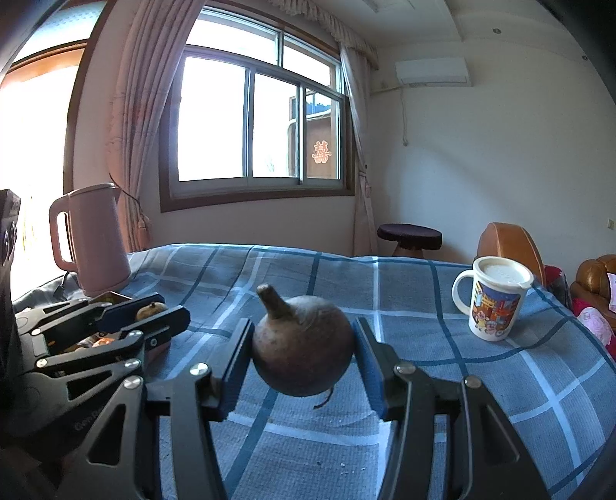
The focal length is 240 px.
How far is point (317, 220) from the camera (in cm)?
201.0
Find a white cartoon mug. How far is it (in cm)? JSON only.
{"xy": [495, 298], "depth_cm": 21.5}
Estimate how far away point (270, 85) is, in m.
1.43
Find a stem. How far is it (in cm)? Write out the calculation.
Pixel: (277, 304)
Endpoints: (265, 283), (282, 317)
Size in pixels = √((282 − 265)² + (317 − 283)²) = 38 px
Physical size ≈ 1.6 cm
Distance = focal length × physical size / size in pixels = 240 × 1.6 / 38 = 10.1 cm
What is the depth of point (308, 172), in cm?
198.8
